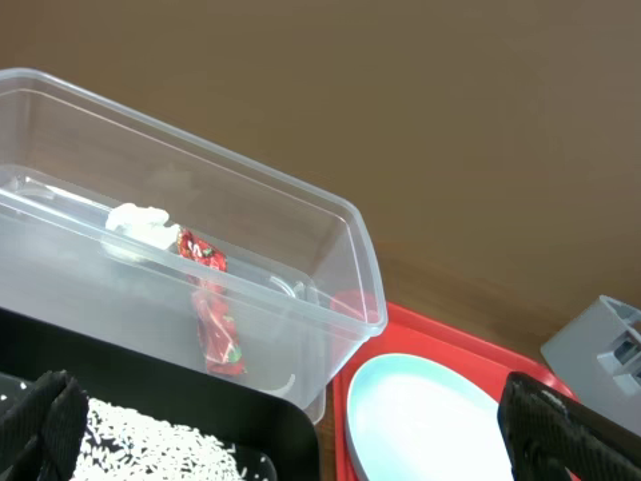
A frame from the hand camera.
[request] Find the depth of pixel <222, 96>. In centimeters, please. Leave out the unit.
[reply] 55.1
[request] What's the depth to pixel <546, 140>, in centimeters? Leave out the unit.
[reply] 59.1
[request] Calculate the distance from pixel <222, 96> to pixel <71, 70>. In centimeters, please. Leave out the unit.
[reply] 19.5
